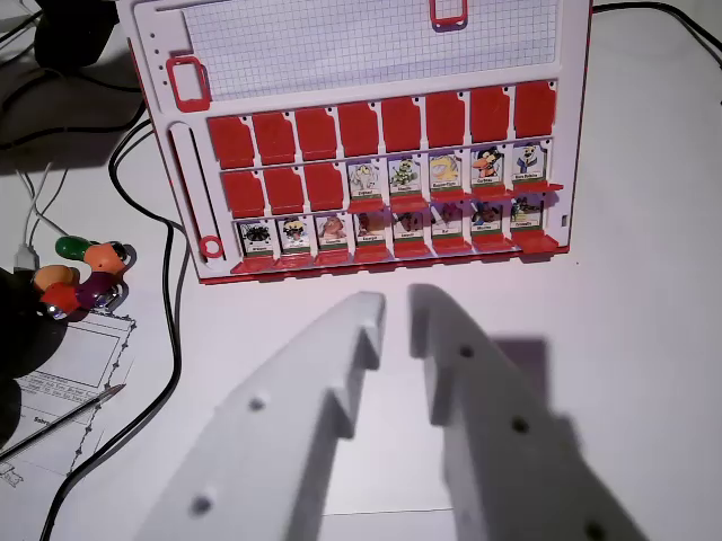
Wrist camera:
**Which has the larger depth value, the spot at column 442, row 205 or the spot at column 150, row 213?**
spot at column 150, row 213

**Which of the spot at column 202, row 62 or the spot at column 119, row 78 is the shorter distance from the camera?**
spot at column 202, row 62

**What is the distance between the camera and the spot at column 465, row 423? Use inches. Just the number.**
2.4

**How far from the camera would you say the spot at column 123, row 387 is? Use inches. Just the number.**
12.2

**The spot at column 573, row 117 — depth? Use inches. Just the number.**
11.2

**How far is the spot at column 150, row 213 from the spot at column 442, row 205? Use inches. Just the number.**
10.7

